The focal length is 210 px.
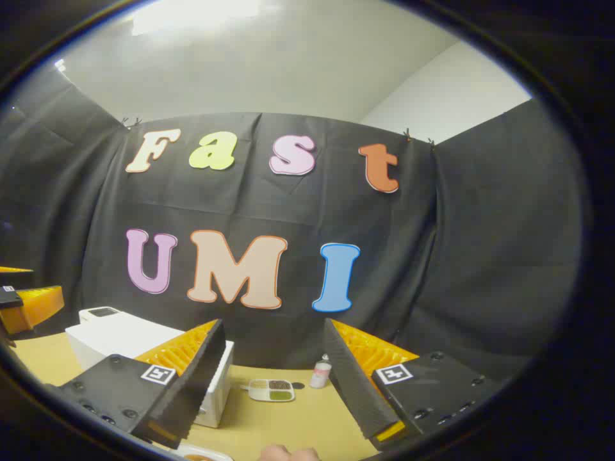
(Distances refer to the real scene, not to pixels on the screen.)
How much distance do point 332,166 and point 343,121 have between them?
309 mm

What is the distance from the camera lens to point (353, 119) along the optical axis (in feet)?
5.665

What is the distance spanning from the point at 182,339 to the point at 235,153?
2.677ft

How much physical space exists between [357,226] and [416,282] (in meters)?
0.372

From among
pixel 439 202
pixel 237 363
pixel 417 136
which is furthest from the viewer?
pixel 417 136

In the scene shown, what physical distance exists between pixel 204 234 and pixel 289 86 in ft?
5.085

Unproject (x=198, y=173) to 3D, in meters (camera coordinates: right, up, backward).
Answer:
(-0.428, 0.263, -0.705)

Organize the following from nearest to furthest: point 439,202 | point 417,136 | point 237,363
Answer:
1. point 237,363
2. point 439,202
3. point 417,136

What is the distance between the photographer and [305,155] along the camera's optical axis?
2.598 feet

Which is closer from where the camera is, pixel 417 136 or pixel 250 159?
pixel 250 159

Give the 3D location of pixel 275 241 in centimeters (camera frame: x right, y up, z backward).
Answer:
(-11.4, -4.5, -72.1)

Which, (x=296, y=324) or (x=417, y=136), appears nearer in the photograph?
(x=296, y=324)

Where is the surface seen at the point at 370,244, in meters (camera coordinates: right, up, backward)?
(0.247, -0.062, -0.770)

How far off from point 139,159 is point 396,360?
109.3 cm

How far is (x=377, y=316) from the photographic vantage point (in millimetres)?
736

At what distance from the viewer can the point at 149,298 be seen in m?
0.588

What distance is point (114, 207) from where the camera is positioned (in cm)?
58.9

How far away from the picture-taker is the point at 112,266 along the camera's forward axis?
0.549 m

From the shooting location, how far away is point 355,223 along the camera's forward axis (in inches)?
30.36

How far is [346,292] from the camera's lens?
0.732 m

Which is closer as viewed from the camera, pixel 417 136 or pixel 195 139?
pixel 195 139

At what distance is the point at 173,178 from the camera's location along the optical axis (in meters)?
0.680

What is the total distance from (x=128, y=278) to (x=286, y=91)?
6.120ft
